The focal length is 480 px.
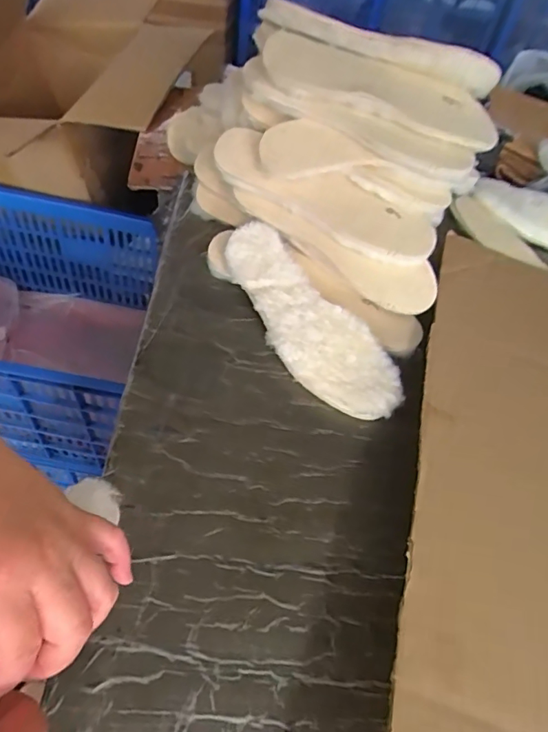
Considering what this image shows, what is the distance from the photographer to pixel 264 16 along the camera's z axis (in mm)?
571

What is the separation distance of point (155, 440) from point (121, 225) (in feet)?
2.198

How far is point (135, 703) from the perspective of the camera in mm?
329

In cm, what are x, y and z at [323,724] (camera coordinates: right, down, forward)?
(3.5, 25.4, 33.9)

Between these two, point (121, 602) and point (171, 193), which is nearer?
point (121, 602)

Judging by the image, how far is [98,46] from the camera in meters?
1.179

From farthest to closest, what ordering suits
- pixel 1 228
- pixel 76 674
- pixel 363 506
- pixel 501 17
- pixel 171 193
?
pixel 501 17, pixel 1 228, pixel 171 193, pixel 363 506, pixel 76 674

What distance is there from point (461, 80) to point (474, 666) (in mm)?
572

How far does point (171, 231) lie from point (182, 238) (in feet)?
0.062

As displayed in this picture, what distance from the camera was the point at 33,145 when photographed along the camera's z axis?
2.874ft

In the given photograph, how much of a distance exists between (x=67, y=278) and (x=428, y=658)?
105.4cm

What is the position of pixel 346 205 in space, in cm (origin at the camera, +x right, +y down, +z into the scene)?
(8.5, -18.7, 55.9)

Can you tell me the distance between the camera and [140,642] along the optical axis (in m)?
0.351

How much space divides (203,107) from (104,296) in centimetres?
54.9

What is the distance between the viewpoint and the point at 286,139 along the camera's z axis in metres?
0.558

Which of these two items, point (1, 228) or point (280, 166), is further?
point (1, 228)

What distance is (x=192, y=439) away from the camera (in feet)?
1.503

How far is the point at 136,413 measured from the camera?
1.511 ft

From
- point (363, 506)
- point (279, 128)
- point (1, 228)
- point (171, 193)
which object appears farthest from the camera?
point (1, 228)

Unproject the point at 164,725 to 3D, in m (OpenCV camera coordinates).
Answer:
(-0.074, 0.244, 0.325)

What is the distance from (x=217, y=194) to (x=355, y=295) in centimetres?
23.2

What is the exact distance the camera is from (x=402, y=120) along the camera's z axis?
1.723 feet
